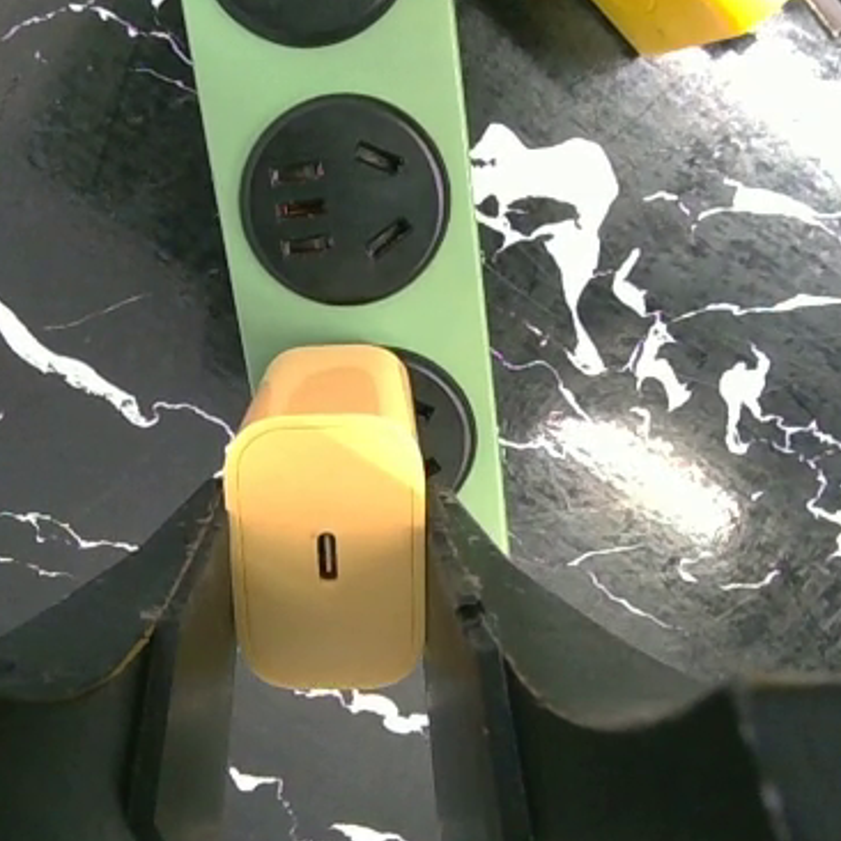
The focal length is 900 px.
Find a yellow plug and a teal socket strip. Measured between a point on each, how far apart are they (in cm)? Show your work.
Yellow plug: at (325, 463), depth ≈ 12.3 cm
Teal socket strip: at (400, 60), depth ≈ 14.9 cm
Gap across the image ≈ 6.6 cm
Depth gap = 14.9 − 12.3 = 2.6 cm
Distance = √(gap across the image² + depth gap²) = √(6.6² + 2.6²) = 7.1 cm
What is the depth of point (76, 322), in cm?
19.7
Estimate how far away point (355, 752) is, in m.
0.226
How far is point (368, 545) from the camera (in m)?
0.126
